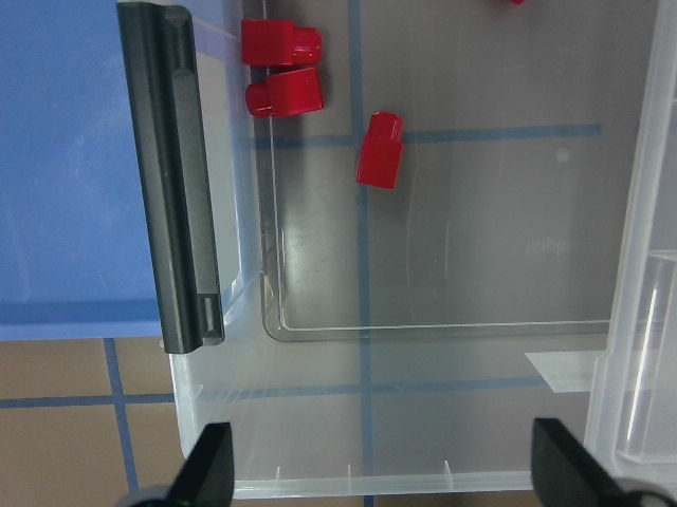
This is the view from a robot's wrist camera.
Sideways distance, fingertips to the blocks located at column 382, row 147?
From here, 1.7 centimetres to the right.
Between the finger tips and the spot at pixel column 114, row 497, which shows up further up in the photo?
The finger tips are further up in the photo.
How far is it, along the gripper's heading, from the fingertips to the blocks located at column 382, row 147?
Around 22.9 centimetres to go.
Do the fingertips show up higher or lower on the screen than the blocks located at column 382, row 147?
The fingertips are lower in the shot.
